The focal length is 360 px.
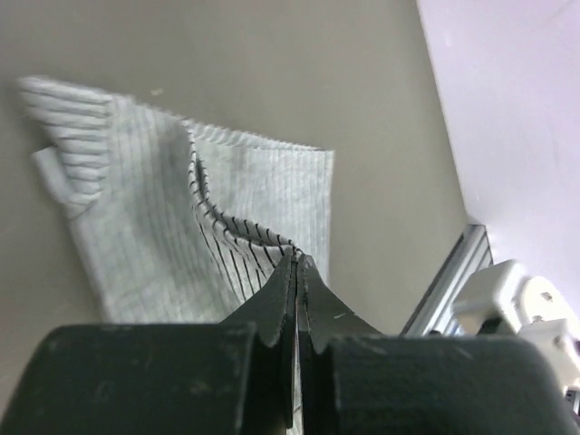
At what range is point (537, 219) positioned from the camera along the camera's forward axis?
1.666ft

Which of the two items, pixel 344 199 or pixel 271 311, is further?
pixel 344 199

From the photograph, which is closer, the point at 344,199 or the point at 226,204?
the point at 226,204

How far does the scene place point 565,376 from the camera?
130 millimetres

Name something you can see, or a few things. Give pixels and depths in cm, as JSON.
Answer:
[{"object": "underwear", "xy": [172, 227], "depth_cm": 20.9}]

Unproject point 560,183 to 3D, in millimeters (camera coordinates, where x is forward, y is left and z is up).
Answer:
(462, -351, 46)

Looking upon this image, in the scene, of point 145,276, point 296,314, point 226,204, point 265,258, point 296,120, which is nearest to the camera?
point 296,314

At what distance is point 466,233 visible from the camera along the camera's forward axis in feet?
1.774

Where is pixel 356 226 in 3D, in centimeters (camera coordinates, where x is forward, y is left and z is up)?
(33.7, -5.9, -0.8)

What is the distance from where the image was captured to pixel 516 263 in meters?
0.169

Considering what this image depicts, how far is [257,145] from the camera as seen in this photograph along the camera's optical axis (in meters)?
0.253

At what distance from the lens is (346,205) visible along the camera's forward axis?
325mm

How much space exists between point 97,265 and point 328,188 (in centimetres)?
18.7

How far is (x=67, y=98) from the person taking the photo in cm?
17.0

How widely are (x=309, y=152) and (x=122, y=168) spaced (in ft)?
0.480

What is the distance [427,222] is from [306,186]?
0.217 metres

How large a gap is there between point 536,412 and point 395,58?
1.347 ft

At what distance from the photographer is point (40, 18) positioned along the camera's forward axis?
0.533 ft
